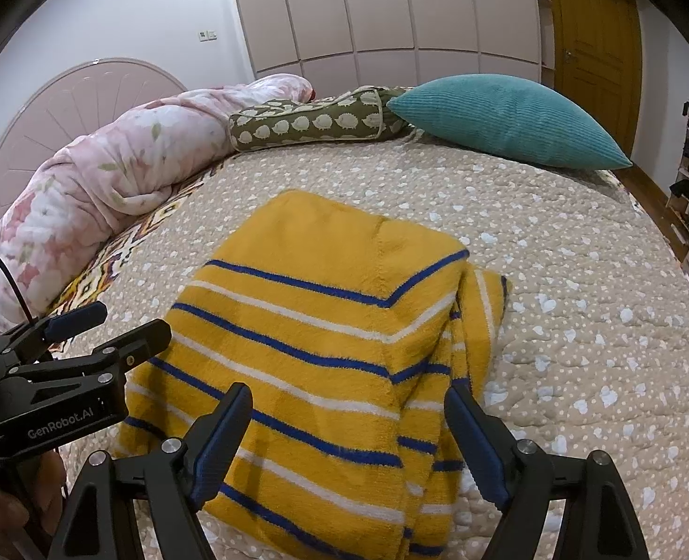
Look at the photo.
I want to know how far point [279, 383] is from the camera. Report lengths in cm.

13.7 cm

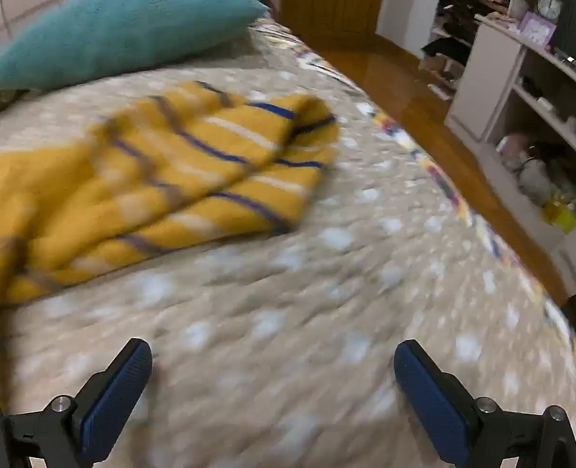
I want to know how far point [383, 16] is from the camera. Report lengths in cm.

191.0 cm

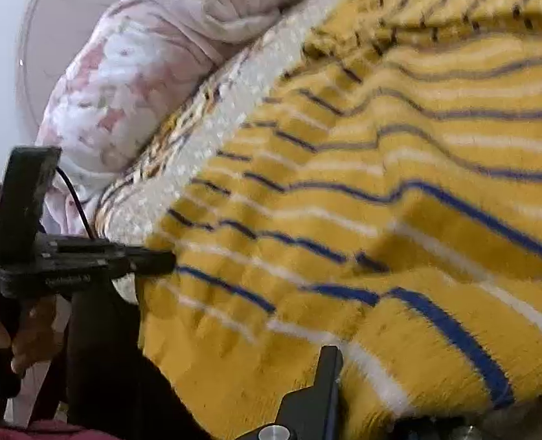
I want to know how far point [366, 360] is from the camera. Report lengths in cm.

9.8 cm

